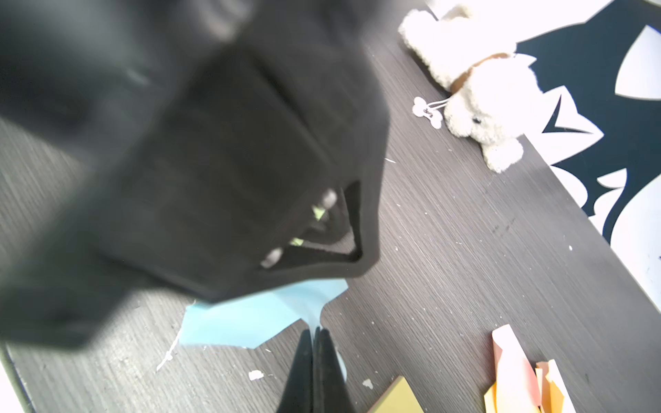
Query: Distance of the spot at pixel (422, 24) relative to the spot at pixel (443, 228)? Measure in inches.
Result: ~11.6 in
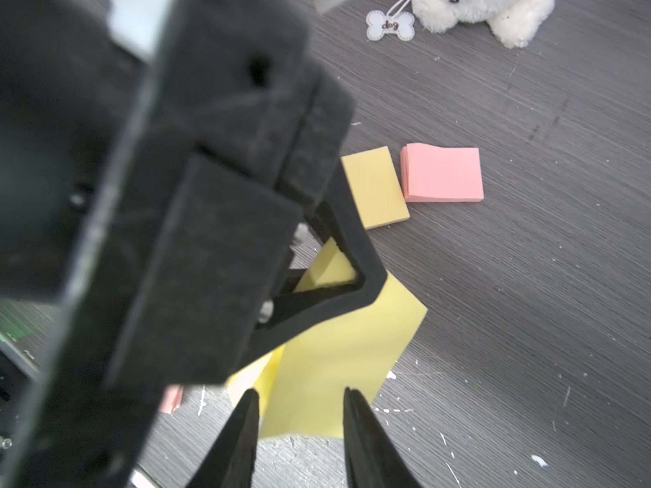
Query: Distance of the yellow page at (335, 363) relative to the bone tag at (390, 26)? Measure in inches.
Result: ~13.9 in
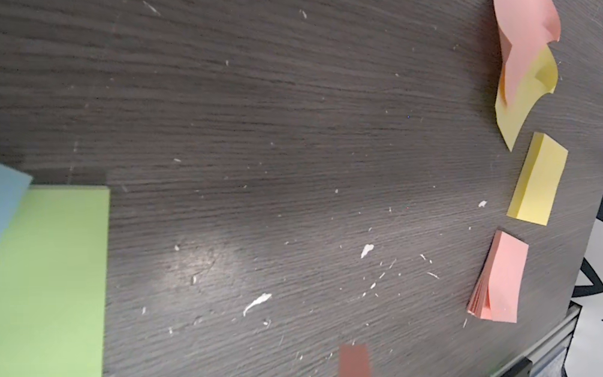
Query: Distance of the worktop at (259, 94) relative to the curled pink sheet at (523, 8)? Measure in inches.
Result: ~8.0 in
